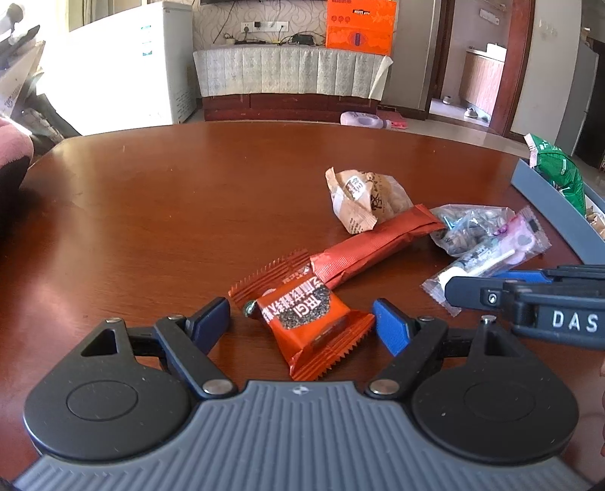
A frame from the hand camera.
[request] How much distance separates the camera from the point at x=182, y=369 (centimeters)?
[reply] About 6.7 cm.
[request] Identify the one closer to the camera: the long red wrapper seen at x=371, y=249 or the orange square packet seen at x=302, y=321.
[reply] The orange square packet.
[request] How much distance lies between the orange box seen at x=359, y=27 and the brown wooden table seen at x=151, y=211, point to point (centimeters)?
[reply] About 167.8 cm.
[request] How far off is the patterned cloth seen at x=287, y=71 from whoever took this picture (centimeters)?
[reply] About 150.5 cm.
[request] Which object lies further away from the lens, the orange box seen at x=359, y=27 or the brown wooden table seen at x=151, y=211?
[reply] The orange box.
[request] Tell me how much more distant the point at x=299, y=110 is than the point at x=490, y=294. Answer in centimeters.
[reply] About 156.4 cm.
